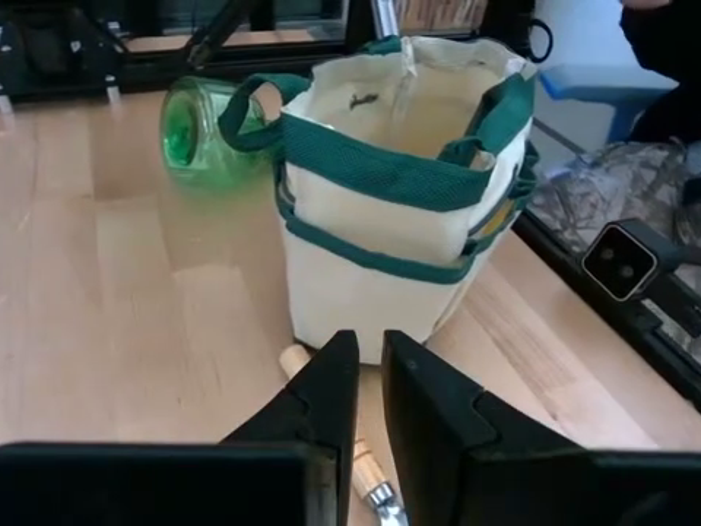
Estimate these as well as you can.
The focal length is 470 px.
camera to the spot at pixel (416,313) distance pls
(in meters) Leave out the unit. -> 0.240
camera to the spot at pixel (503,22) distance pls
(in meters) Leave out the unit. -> 0.702
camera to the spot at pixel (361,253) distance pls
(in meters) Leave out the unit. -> 0.222
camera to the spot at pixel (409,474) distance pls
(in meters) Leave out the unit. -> 0.082
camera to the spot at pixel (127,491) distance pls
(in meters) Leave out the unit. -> 0.034
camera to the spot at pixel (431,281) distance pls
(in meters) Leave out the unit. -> 0.224
